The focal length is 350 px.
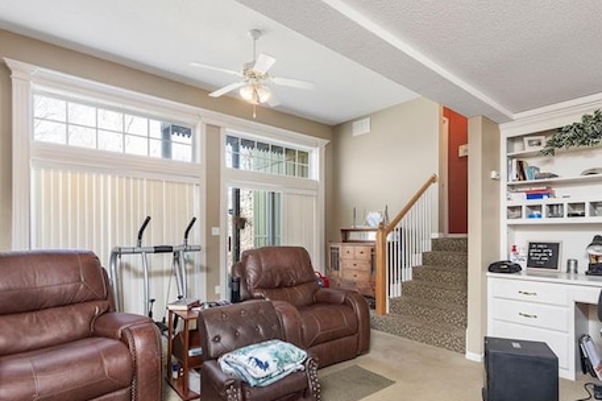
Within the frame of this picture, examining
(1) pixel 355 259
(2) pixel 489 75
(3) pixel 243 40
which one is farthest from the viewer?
(1) pixel 355 259

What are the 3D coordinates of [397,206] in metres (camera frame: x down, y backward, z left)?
(0.10, -5.43, -1.54)

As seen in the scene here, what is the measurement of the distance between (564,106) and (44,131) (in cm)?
511

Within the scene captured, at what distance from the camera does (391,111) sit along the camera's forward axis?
5.54 meters

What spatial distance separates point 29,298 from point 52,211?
140 centimetres

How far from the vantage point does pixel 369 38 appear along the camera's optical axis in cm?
214

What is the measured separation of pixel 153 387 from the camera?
2.30 meters

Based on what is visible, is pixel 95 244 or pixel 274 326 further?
pixel 95 244

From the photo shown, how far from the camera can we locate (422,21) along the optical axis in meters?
2.06

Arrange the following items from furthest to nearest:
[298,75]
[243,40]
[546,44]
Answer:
1. [298,75]
2. [243,40]
3. [546,44]

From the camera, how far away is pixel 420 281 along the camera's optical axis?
440 cm

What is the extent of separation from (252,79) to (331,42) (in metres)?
1.09

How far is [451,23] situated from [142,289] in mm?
4031

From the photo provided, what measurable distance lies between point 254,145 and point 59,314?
3.47 meters

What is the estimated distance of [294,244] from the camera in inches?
222

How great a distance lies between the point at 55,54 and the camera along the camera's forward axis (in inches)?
147

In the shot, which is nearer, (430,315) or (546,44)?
(546,44)

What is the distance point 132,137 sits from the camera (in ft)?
14.0

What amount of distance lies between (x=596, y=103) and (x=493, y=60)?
54.2 inches

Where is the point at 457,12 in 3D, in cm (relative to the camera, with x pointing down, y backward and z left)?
(-105, -196, -89)

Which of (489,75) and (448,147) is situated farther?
(448,147)

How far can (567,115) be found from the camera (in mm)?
3215

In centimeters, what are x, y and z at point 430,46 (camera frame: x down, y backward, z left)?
(-103, -234, -88)
